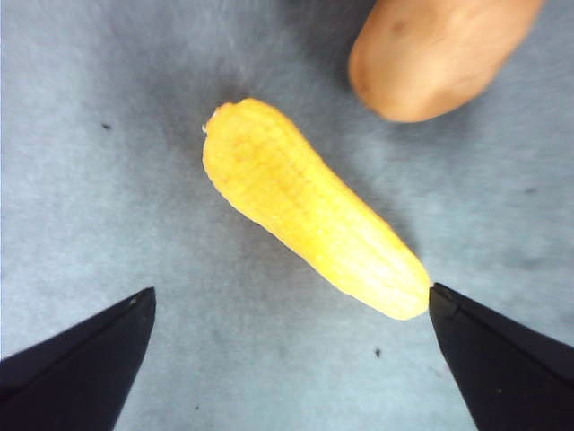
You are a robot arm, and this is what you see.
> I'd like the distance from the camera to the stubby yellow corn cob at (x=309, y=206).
17.0 centimeters.
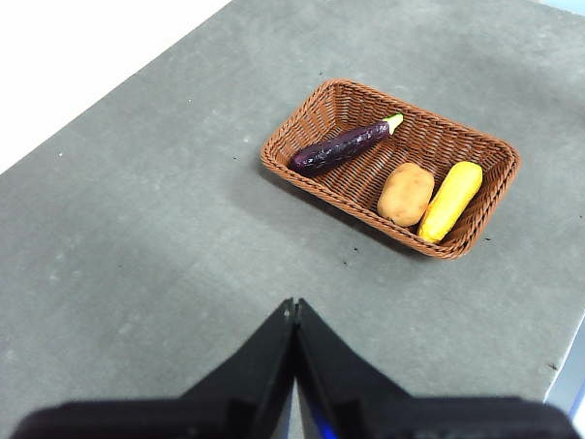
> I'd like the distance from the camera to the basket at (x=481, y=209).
50.3 centimeters.
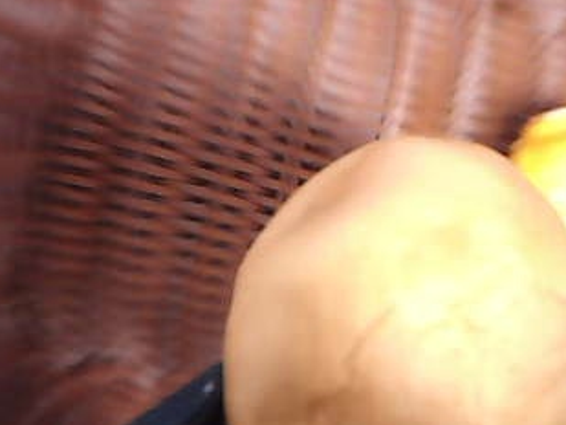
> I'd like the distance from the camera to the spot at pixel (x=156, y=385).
23.5 centimeters.
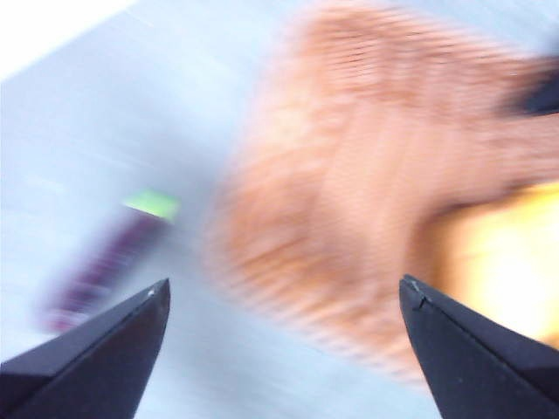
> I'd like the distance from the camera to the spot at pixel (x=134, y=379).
9.4 centimeters.
